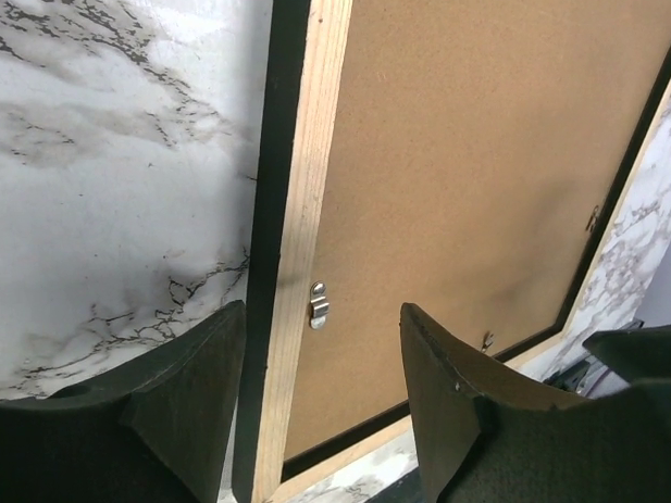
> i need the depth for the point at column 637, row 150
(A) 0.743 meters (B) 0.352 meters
B
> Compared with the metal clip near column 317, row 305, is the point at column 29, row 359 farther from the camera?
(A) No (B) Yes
A
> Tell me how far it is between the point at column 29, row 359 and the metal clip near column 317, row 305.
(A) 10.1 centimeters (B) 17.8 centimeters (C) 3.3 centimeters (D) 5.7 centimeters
A
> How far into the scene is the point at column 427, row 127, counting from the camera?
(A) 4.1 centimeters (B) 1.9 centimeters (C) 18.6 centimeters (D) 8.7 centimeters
C
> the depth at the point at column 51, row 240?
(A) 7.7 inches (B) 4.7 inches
B
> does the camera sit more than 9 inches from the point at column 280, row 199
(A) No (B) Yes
A
